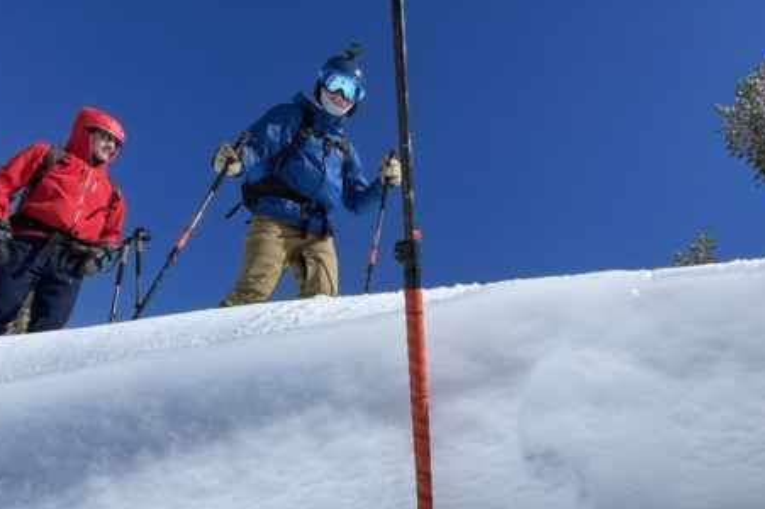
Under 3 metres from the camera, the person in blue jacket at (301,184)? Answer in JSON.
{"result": false}
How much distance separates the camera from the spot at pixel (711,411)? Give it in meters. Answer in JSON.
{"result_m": 1.7}
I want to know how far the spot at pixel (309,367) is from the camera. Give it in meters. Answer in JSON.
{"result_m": 1.7}
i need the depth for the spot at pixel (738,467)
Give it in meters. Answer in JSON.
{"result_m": 1.7}
